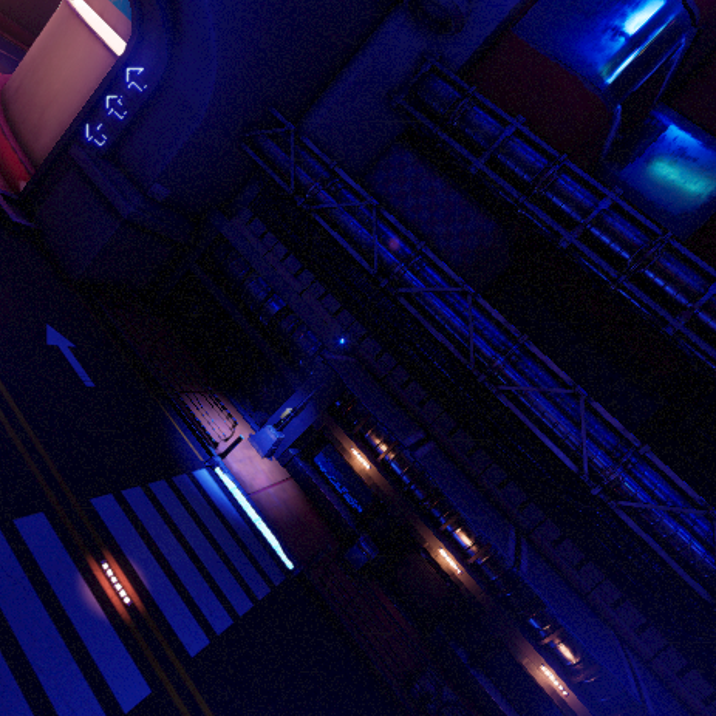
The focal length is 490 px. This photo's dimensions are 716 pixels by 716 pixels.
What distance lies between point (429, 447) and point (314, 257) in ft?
31.1

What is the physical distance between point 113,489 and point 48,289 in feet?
30.7

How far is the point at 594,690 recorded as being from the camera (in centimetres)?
1770

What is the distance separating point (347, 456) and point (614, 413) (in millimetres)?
16160

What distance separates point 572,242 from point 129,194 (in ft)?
58.5

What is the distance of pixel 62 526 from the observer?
1119 centimetres

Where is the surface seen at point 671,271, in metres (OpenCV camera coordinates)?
(11.86, -3.29, 19.26)

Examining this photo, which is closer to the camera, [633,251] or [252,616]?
[252,616]

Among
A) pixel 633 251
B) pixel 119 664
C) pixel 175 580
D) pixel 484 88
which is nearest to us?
pixel 119 664

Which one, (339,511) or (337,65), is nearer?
(339,511)

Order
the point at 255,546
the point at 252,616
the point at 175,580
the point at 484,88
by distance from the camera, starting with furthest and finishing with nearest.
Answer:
the point at 484,88
the point at 255,546
the point at 252,616
the point at 175,580

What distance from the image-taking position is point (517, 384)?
17237 mm

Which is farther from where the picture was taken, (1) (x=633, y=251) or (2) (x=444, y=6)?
(1) (x=633, y=251)

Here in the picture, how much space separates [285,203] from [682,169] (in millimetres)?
22537

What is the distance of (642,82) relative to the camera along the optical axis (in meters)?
23.1

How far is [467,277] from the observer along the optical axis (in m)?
23.7

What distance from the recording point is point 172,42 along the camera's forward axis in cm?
1836

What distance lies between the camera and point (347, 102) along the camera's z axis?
22355 mm

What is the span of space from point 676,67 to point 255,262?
916 inches

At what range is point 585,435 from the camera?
53.8ft

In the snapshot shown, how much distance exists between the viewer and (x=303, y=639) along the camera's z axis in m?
14.5

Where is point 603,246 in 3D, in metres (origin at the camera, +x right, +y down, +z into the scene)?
(9.96, -4.54, 20.52)

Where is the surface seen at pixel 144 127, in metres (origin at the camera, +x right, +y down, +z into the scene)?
(-8.73, -9.39, 19.59)
